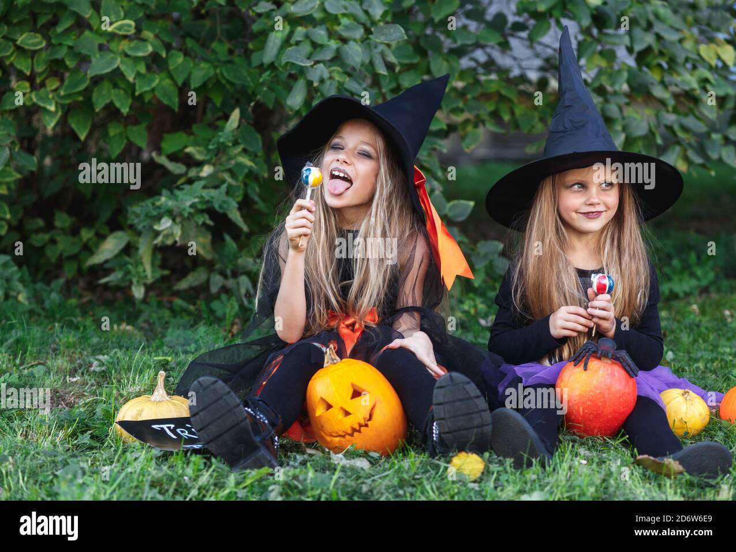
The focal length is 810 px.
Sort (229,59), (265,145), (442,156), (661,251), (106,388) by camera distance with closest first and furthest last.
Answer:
(106,388) → (229,59) → (265,145) → (661,251) → (442,156)

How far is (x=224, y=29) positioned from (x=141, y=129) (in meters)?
0.75

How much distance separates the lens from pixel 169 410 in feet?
9.41

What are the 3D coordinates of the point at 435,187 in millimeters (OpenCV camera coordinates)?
(366, -476, 4364)

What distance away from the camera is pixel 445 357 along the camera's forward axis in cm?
315

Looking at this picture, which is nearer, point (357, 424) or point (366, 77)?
point (357, 424)

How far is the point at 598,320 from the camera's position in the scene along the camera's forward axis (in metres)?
2.91

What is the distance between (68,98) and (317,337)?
2054 millimetres

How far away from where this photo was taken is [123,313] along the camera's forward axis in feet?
15.4

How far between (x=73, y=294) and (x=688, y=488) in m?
3.87

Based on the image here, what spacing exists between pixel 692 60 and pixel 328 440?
3.32 metres

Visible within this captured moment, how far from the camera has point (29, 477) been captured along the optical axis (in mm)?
2433

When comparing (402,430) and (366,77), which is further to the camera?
(366,77)

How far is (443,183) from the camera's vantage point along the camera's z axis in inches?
280

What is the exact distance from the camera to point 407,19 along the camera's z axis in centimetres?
441

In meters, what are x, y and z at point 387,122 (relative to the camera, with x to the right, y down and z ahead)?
(0.07, -0.58, 3.04)

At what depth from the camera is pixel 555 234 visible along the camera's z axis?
321 centimetres

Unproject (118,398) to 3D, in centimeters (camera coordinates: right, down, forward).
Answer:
(-101, 49, 325)

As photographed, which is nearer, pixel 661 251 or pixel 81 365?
pixel 81 365

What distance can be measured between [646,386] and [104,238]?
11.2ft

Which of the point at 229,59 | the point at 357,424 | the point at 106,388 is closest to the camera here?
the point at 357,424

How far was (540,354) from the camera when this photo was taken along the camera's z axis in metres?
3.08

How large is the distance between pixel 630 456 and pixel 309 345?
116 centimetres
